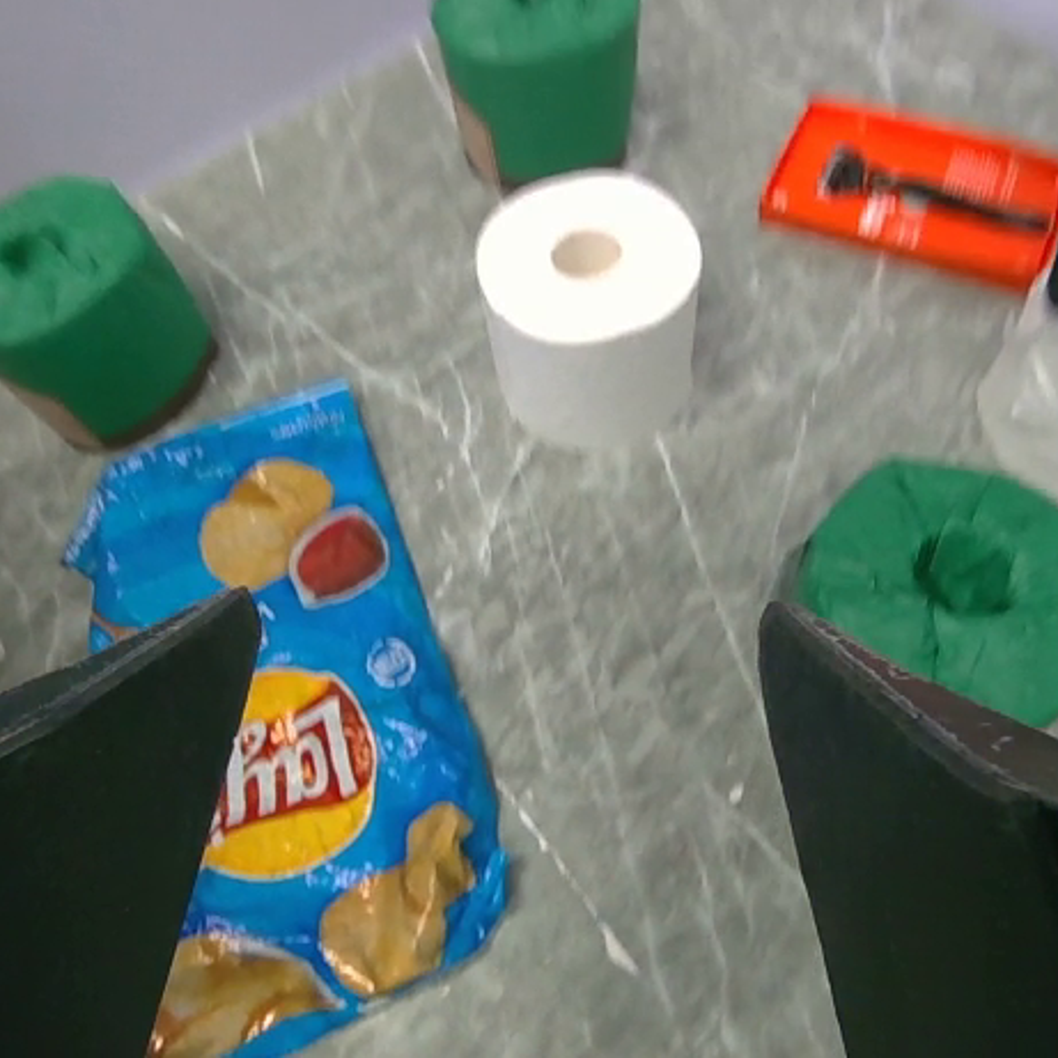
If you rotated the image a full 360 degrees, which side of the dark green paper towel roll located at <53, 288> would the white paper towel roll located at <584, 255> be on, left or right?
right
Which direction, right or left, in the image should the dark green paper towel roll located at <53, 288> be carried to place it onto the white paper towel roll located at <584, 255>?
right
